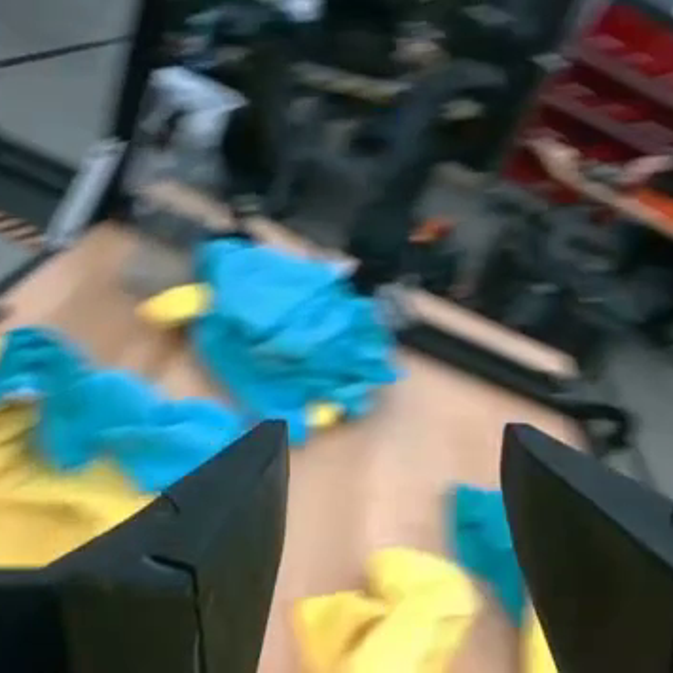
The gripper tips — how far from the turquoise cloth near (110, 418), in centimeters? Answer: The fingertips are 44.2 cm from the turquoise cloth near (110, 418).
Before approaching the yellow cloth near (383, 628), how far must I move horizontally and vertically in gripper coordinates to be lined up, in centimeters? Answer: The in-plane displacement from the gripper axis to the yellow cloth near (383, 628) amounts to 2.1 cm to the right and 30.6 cm down.
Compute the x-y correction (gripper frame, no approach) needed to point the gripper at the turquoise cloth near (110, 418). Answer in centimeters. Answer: The in-plane displacement from the gripper axis to the turquoise cloth near (110, 418) amounts to 19.9 cm to the left and 18.4 cm down.
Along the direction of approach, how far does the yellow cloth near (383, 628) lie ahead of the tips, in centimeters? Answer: 25.2 cm ahead.
